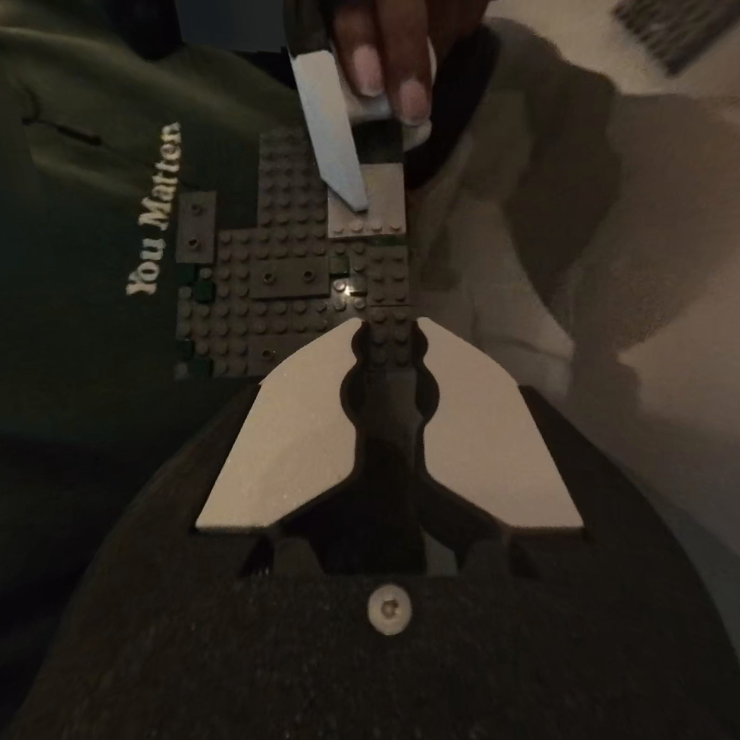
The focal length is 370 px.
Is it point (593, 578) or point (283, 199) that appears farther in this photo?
point (283, 199)

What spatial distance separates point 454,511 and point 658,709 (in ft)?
0.110

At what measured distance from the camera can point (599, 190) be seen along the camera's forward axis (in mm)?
163

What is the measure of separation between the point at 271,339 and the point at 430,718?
12.8 cm

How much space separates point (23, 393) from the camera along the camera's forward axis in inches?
8.71

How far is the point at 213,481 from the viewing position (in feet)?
0.243

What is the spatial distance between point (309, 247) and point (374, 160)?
0.152ft

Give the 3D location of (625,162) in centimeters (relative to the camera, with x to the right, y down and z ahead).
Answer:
(11.4, -9.3, 15.4)

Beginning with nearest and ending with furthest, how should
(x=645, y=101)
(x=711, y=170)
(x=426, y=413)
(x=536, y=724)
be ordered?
1. (x=536, y=724)
2. (x=426, y=413)
3. (x=711, y=170)
4. (x=645, y=101)

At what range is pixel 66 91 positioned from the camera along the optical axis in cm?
24.8

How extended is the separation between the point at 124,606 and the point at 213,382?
0.215 metres

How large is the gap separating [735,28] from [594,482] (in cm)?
19.0

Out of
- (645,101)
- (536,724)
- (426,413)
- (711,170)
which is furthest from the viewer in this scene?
(645,101)

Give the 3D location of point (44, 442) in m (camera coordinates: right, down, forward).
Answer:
(-0.184, 0.039, 0.226)

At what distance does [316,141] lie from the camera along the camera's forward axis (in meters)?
0.140

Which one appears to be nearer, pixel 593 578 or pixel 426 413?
pixel 593 578

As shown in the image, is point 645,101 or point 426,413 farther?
point 645,101

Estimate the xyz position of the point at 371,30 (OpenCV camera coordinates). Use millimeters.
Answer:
(1, -127, 131)

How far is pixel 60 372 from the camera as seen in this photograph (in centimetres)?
22.7

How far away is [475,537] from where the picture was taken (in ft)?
0.223

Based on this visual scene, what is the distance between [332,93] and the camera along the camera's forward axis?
0.133 metres

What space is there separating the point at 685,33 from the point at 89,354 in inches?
13.38

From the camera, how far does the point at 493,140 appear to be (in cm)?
23.6
